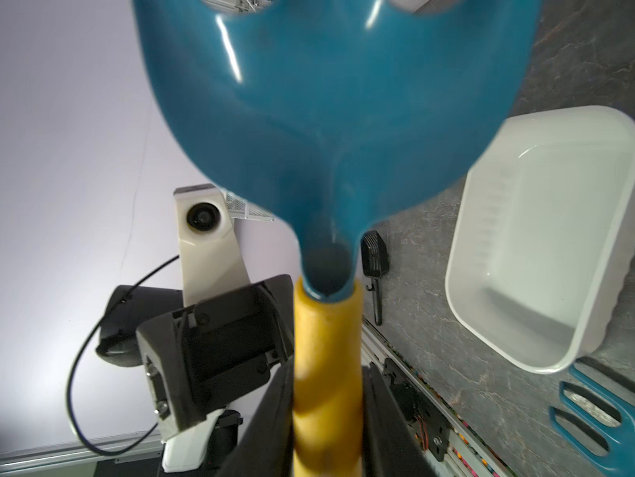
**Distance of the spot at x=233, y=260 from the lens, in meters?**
about 0.180 m

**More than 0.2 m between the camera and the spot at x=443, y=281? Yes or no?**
yes

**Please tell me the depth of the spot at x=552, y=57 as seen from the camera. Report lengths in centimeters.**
about 31.3 cm

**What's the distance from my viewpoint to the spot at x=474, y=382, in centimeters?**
about 40.5 cm

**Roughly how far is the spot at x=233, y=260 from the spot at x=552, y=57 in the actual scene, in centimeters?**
about 42.8 cm

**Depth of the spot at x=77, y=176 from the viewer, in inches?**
about 23.5 in

